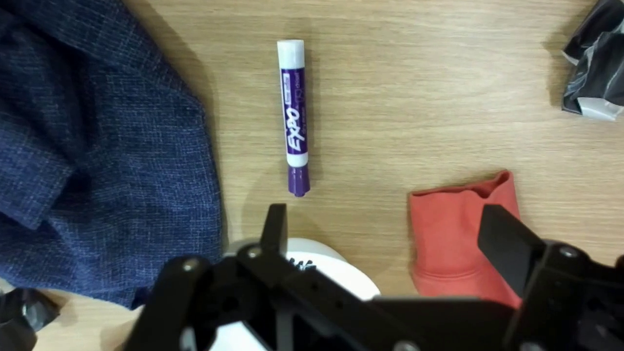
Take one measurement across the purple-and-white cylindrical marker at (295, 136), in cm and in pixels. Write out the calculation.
Actual span ≈ 12.0 cm
Opposite edges: (290, 39), (299, 197)
Span in pixels = √((299 − 290)² + (197 − 39)²) = 158 px
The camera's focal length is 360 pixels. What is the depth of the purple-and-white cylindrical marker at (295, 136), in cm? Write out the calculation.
Distance = focal length × actual span / span in pixels = 360 × 12.0 / 158 = 27.3 cm
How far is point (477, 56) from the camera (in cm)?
26.3
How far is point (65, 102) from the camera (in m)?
0.243
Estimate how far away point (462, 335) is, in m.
0.083
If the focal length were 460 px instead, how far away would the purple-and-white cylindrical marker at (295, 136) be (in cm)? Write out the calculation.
Distance = focal length × actual span / span in pixels = 460 × 12.0 / 158 = 34.9 cm
